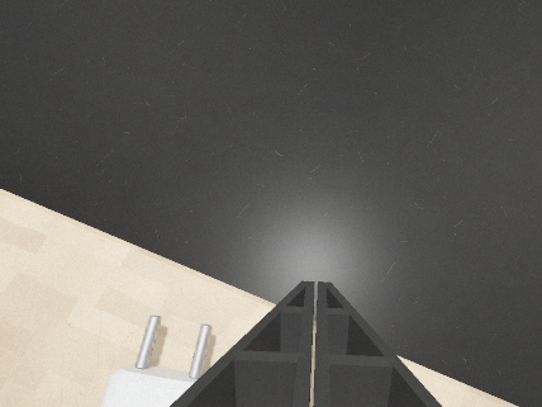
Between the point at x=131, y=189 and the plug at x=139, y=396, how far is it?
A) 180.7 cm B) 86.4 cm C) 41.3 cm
B
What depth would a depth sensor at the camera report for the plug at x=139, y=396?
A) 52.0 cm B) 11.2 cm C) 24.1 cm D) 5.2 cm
B
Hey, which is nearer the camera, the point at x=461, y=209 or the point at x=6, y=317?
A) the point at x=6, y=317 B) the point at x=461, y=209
A
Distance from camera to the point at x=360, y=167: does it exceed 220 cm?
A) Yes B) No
B
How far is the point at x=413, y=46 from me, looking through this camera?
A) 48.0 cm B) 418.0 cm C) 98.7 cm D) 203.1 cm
C
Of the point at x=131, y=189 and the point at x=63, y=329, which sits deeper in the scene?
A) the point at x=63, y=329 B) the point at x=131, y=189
B
